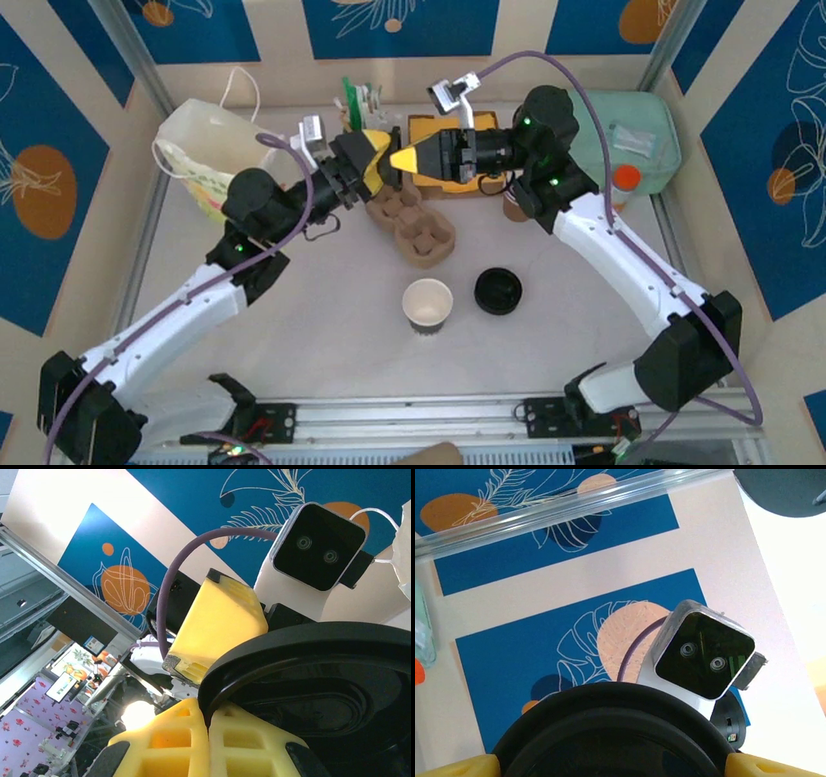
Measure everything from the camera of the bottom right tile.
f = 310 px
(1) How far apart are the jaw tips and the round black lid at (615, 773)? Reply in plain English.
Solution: 8 millimetres, roughly.
